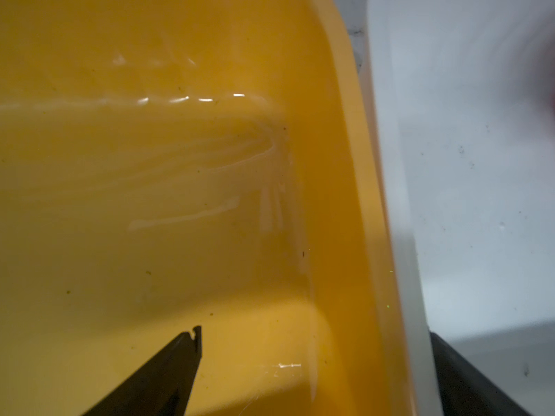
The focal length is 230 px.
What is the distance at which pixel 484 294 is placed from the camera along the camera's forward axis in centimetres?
13.5

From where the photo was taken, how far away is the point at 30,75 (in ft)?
0.42

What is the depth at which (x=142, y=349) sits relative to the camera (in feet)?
0.43

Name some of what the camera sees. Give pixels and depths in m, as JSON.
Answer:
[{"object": "yellow box", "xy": [107, 162], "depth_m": 0.140}]

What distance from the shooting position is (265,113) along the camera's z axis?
142 millimetres

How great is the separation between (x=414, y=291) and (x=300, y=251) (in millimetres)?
75

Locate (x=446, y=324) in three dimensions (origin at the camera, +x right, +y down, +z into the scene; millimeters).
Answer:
(106, 68, 133)

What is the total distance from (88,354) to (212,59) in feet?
0.51

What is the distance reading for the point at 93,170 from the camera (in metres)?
0.14

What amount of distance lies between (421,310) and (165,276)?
0.409 ft

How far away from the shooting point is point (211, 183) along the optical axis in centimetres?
13.9

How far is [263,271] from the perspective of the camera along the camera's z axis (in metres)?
0.14

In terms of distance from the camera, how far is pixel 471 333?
0.13 meters

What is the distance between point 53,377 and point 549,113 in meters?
0.34

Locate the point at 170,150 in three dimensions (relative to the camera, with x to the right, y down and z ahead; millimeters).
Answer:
(-60, -30, 141)
